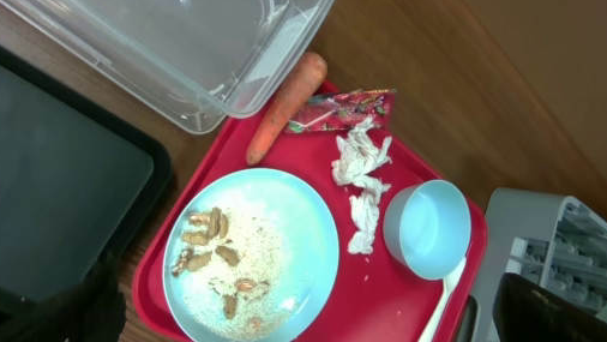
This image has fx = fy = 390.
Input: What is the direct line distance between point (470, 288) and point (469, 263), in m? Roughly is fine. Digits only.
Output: 0.04
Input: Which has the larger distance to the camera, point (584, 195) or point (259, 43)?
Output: point (584, 195)
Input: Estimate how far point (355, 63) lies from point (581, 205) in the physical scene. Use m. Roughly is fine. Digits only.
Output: 0.37
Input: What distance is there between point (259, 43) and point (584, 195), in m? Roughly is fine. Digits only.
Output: 0.67
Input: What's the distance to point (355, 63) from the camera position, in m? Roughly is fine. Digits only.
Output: 0.47
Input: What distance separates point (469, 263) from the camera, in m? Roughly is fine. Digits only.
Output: 0.55
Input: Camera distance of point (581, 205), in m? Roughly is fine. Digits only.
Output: 0.53
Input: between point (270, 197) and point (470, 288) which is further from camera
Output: point (470, 288)
